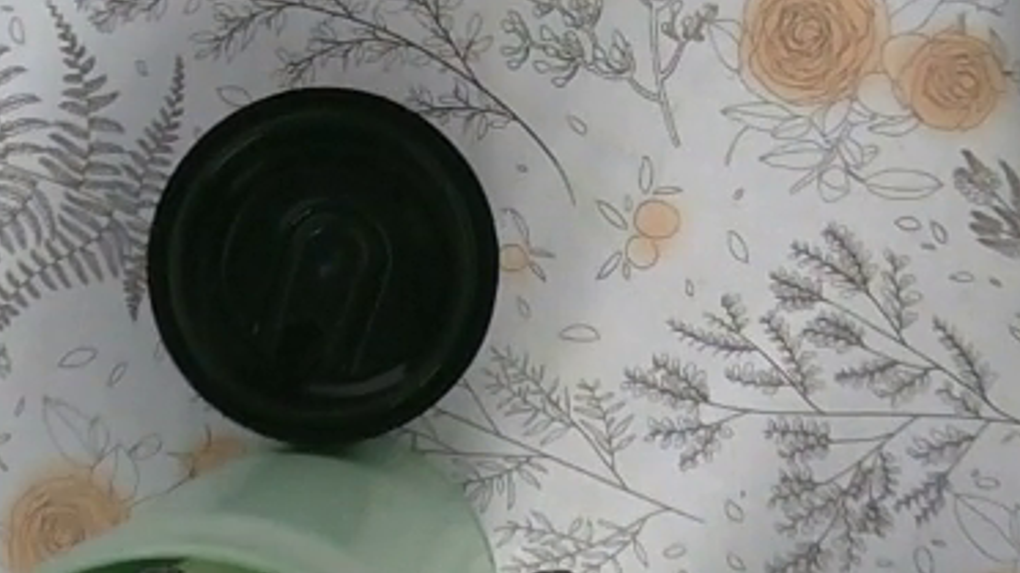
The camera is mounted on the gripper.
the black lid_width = 9.0 cm
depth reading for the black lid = 30.3 cm
